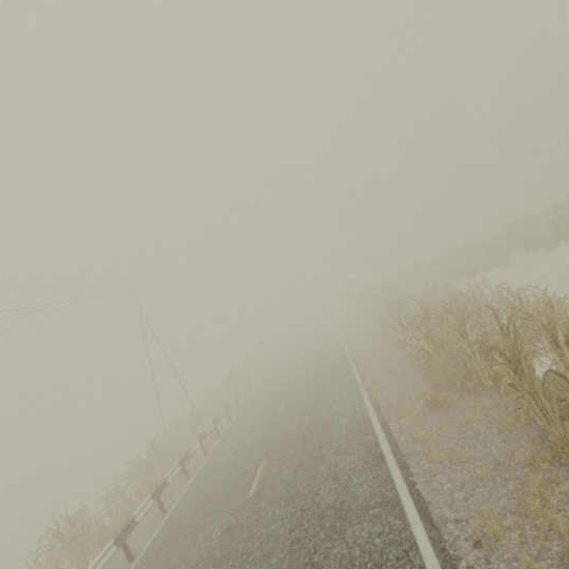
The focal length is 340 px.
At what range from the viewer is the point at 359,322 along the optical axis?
26402 mm

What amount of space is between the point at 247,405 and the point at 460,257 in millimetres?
16250

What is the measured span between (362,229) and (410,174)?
415 inches

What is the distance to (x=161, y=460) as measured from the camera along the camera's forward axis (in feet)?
56.5

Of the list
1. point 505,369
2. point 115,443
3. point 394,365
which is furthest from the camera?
point 115,443

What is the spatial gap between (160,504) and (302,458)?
5.93m

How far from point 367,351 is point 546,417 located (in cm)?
1204

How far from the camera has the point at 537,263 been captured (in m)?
17.9

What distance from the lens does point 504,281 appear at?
60.3 feet

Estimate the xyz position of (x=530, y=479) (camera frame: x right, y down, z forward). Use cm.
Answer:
(342, 270, 482)

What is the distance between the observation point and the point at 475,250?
68.2 feet

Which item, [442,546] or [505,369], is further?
[505,369]

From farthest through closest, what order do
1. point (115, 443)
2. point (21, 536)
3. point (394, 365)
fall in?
1. point (115, 443)
2. point (21, 536)
3. point (394, 365)

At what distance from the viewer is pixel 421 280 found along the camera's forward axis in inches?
970

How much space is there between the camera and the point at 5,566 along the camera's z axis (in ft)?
65.4

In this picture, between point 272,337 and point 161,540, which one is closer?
point 161,540

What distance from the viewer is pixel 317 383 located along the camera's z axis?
51.9ft

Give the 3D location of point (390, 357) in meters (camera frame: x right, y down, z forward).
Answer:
(4.48, 3.05, 14.38)

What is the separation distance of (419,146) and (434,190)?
276 inches

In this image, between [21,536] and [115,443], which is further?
[115,443]

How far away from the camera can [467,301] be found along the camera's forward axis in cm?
1314
